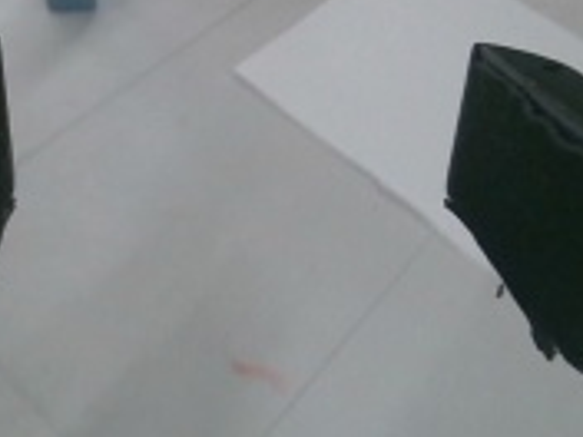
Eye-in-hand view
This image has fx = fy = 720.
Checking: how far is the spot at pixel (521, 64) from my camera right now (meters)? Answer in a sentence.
The spot at pixel (521, 64) sits about 0.105 m away.
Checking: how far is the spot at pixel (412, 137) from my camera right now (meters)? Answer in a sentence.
The spot at pixel (412, 137) sits about 0.218 m away.
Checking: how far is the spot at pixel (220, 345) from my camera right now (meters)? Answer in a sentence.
The spot at pixel (220, 345) sits about 0.169 m away.
